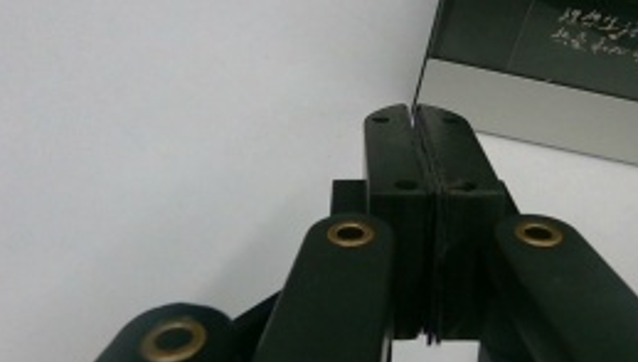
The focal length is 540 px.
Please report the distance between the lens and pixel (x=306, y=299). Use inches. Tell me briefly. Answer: From the lens, pixel (x=306, y=299) is about 2.6in away.
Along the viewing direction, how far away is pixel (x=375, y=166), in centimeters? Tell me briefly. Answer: The camera sees pixel (x=375, y=166) at a depth of 9.4cm.
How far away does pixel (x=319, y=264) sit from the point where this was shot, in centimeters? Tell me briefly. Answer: Pixel (x=319, y=264) lies at roughly 7.2cm from the camera.
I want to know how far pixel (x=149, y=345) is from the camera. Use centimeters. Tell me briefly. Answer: From where the picture was taken, pixel (x=149, y=345) is about 6.3cm away.
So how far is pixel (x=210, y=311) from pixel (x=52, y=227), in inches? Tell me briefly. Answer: Pixel (x=52, y=227) lies at a distance from pixel (x=210, y=311) of about 5.7in.
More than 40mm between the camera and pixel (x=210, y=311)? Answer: yes
